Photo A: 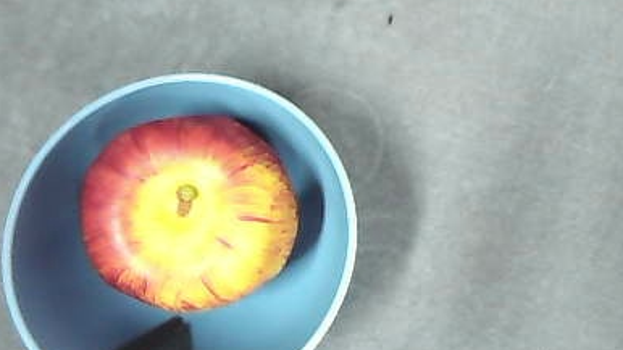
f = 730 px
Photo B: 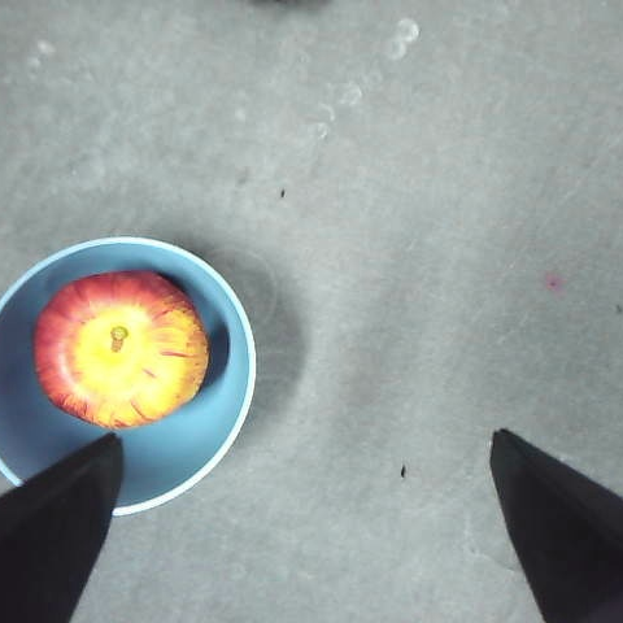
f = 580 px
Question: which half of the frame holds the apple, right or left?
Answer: left

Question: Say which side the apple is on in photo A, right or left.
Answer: left

